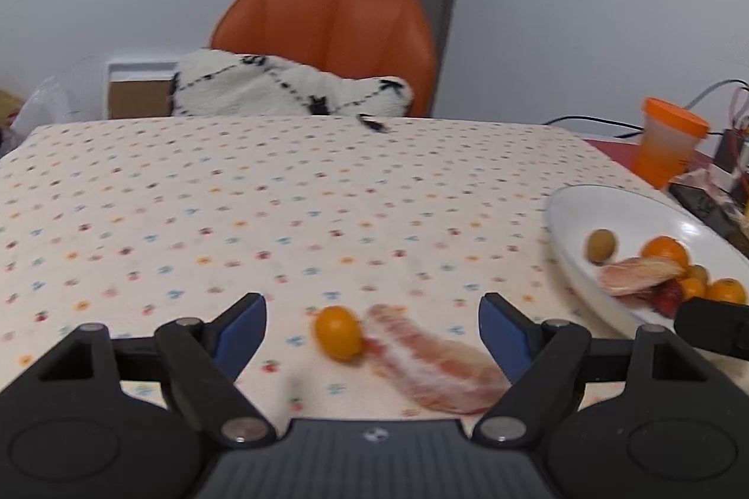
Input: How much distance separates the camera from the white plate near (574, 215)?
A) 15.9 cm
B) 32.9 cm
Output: B)
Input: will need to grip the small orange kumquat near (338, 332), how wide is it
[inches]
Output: 0.9 in.
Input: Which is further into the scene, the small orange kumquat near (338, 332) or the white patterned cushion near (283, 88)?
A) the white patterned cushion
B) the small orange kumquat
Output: A)
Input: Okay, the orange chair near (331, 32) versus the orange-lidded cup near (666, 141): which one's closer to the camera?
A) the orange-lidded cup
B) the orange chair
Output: A)
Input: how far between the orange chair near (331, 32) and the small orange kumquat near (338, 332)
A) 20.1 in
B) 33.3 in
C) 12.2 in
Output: B)
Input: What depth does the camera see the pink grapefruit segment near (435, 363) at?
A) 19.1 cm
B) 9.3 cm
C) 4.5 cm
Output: A)
